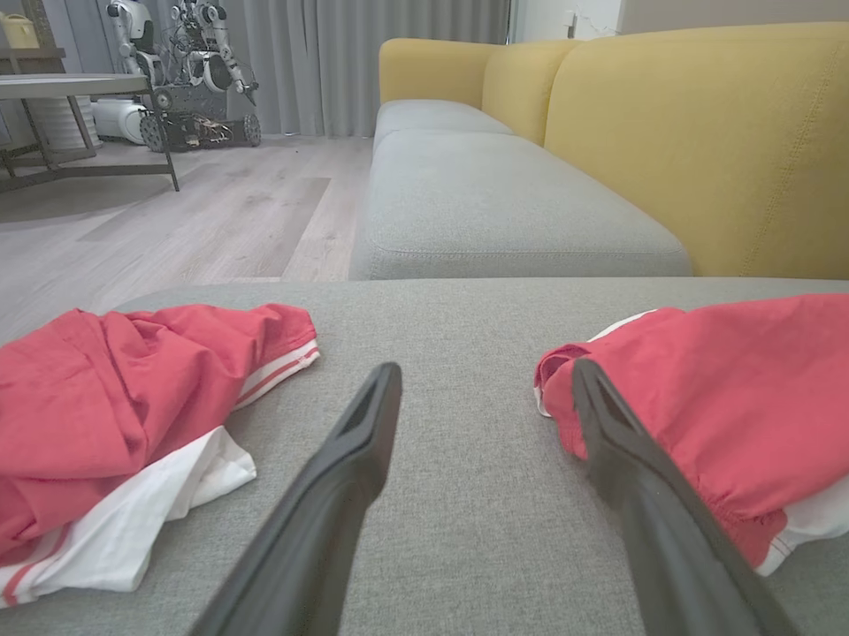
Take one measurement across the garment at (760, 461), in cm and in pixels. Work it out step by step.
Actual span ~ 13.0 cm
Edge pixels: (746, 301), (771, 574)
Span in pixels = sqrt((771 - 746)**2 + (574 - 301)**2) = 274 px
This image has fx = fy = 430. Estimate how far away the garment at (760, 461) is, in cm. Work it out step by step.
Distance from the camera = focal length * actual span / span in pixels = 430 * 13.0 / 274 = 20.4 cm
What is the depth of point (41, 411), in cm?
19.9
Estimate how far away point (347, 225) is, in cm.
167.5
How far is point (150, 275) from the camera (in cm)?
120.6
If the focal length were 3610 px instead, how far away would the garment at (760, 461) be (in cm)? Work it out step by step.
Distance from the camera = focal length * actual span / span in pixels = 3610 * 13.0 / 274 = 171.3 cm
